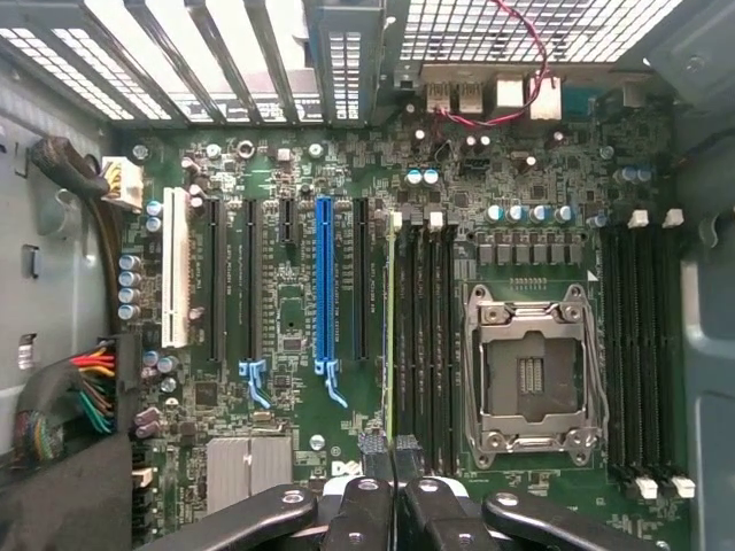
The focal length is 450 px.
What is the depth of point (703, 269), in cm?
25.2
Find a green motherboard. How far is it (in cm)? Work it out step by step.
Position in the image: (294, 361)
Edges: (144, 341), (608, 328)
Size in pixels = √((608 - 144)² + (341 - 328)²) = 464 px
Actual size ≈ 26.4 cm
Distance = focal length · actual size / size in pixels = 450 · 26.4 / 464 = 25.6 cm
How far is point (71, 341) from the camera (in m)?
0.222
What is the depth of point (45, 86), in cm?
20.3
